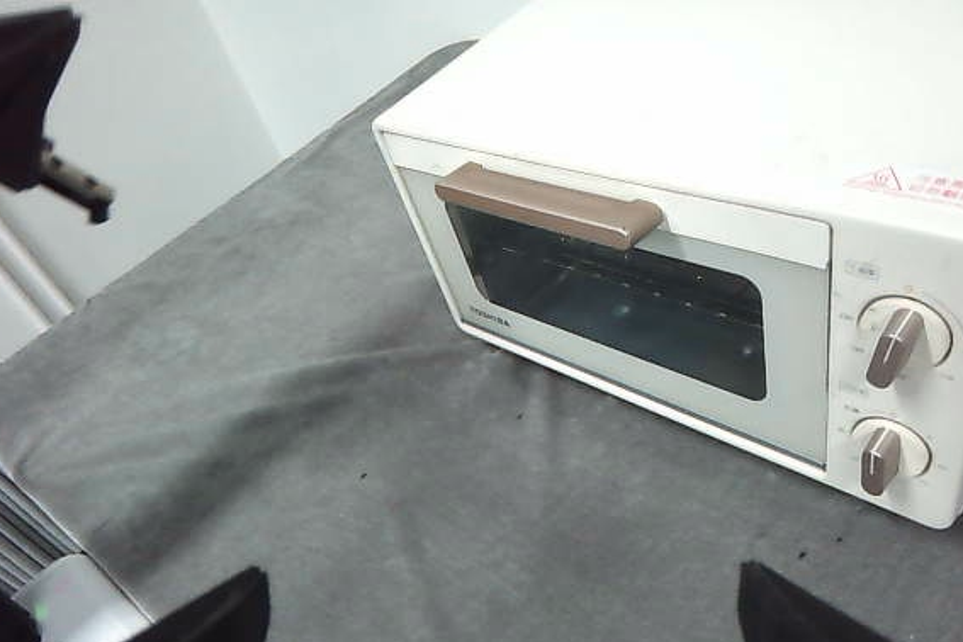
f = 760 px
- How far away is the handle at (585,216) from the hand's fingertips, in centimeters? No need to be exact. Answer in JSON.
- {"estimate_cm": 27}
